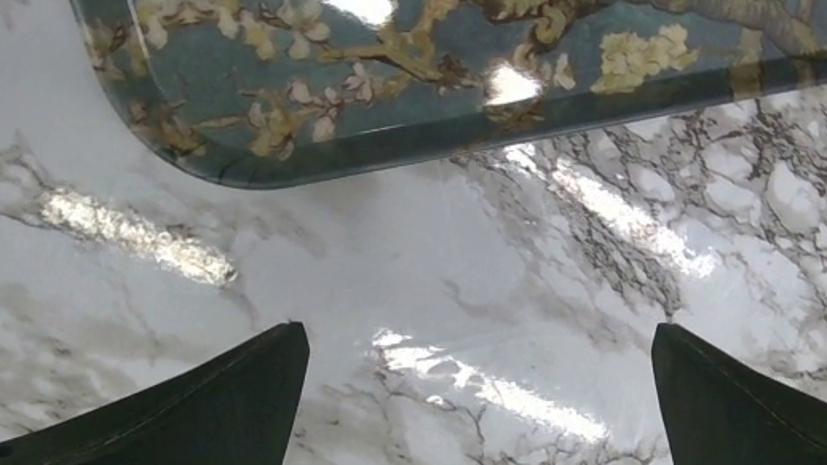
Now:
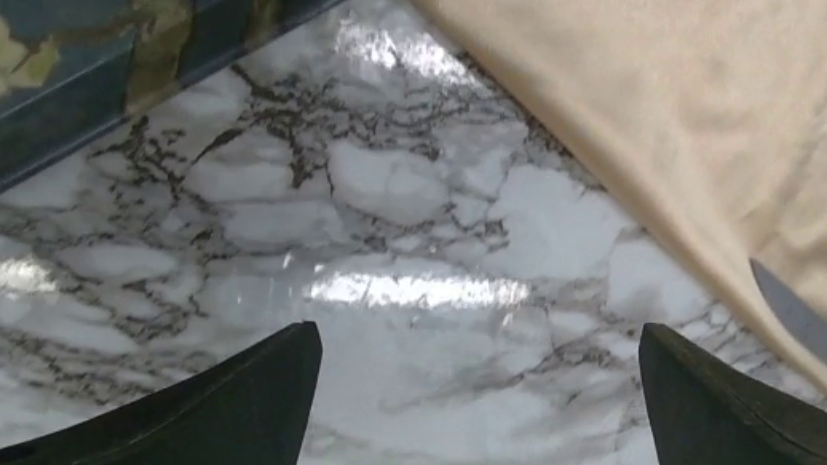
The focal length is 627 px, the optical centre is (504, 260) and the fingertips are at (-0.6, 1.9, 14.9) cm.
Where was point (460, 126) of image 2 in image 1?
out of view
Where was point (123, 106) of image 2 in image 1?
[732, 93]
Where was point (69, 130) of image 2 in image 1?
[699, 96]
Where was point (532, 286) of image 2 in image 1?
out of view
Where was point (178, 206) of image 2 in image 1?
[692, 164]
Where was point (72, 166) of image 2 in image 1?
[662, 119]
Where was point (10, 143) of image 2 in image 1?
[661, 93]
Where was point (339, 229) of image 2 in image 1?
[756, 216]
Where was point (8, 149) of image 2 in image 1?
[659, 96]
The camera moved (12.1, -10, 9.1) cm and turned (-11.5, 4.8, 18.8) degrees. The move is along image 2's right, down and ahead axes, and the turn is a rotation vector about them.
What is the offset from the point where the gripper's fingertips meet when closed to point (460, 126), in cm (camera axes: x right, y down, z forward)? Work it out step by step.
Same point in image 1: out of view, so can't triangulate
Depth by eye ≈ 19.8 cm
Right of the camera = (x - centre x) * depth / focal length = (460 - 504) * 19.8 / 627 = -1.4 cm
Down from the camera = (y - centre y) * depth / focal length = (126 - 260) * 19.8 / 627 = -4.2 cm
Offset = (right, down, depth) - fingertips = (-1.4, -4.2, 19.8) - (-0.6, 1.9, 14.9) = (-0.8, -6.1, 4.9) cm
Would the fingertips close on that exact spot? no
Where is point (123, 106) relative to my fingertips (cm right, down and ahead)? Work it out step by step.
Same point in image 1: (732, 93)
Lens distortion: small
Without the rotation = (732, 93) rotated by (11.5, -4.8, -18.8) degrees = (601, -106)
Shift in x = 601 - 123 = 478 px
Pixels from centre = 601 - 504 = 97 px
Depth = (focal length * move right - pixels from centre * move ahead) / shift = (627 * 12.1 - 97 * 9.1) / 478 = (7586.7 - 882.7) / 478 = 6704 / 478 = 14.0 cm
Right of the camera = (x - centre x) * depth / focal length = (123 - 504) * 14.0 / 627 = -8.5 cm
Down from the camera = (y - centre y) * depth / focal length = (106 - 260) * 14.0 / 627 = -3.4 cm
Offset = (right, down, depth) - fingertips = (-8.5, -3.4, 14.0) - (-0.6, 1.9, 14.9) = (-7.9, -5.3, -0.9) cm
Would the fingertips close on that exact spot? no
